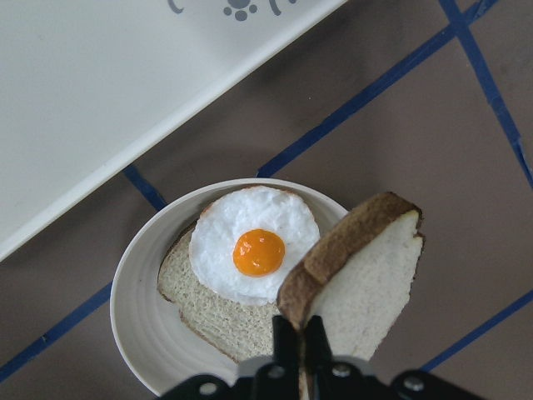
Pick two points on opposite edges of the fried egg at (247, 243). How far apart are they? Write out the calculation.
Actual size ~ 8.6 cm
Endpoints: (214, 290), (285, 191)
Size in the image = sqrt((285 - 214)**2 + (290 - 191)**2) = 122 px
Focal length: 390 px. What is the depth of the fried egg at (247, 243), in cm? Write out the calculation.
Distance = focal length * actual size / size in the image = 390 * 8.6 / 122 = 27.5 cm
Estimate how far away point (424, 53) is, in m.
0.270
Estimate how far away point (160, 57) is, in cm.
24.7
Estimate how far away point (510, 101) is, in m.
0.288
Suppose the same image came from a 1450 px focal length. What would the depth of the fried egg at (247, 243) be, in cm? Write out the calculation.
Distance = focal length * actual size / size in the image = 1450 * 8.6 / 122 = 102.2 cm
